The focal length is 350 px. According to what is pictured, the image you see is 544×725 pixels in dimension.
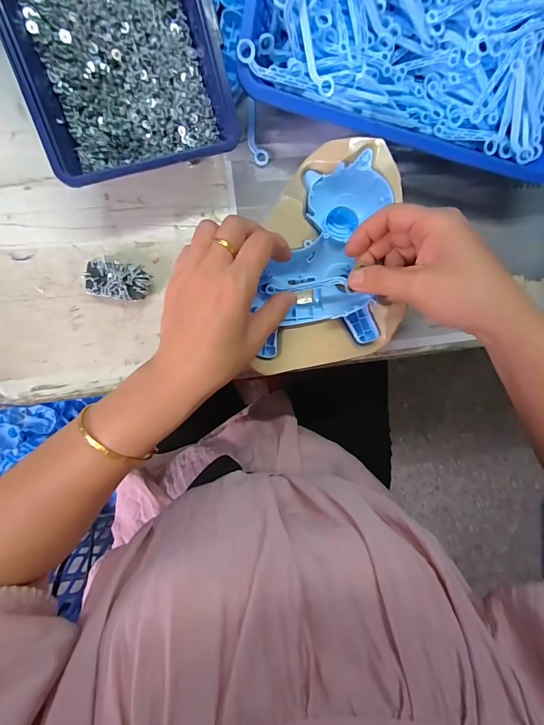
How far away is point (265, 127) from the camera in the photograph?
32.7 centimetres

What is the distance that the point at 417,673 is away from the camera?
0.553 ft

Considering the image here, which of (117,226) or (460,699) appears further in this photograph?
(117,226)

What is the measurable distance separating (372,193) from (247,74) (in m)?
0.135

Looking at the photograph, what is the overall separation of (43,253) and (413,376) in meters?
1.039

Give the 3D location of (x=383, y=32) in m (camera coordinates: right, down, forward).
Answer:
(0.093, -0.275, 0.292)

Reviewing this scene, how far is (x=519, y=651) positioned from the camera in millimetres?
202

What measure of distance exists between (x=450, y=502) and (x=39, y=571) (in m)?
1.277

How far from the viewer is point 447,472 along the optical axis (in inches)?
46.62

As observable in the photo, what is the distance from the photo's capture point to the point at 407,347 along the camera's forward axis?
368 millimetres

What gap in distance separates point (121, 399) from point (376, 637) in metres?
0.208

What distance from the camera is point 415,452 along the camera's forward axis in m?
1.160

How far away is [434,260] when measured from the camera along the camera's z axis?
0.246m

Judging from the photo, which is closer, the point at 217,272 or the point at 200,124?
the point at 217,272

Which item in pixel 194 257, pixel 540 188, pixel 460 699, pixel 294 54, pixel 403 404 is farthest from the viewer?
pixel 403 404

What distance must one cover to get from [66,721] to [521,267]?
48.9 cm

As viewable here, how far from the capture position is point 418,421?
1.135m

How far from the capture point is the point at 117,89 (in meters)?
0.285

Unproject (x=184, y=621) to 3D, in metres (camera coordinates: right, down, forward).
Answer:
(-0.044, 0.130, 0.177)

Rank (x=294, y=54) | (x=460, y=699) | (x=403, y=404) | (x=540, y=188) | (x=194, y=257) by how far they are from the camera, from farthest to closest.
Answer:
(x=403, y=404) > (x=540, y=188) > (x=294, y=54) > (x=194, y=257) > (x=460, y=699)

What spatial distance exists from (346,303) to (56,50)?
0.297 m

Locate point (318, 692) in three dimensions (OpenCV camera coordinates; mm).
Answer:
(21, 153, 162)
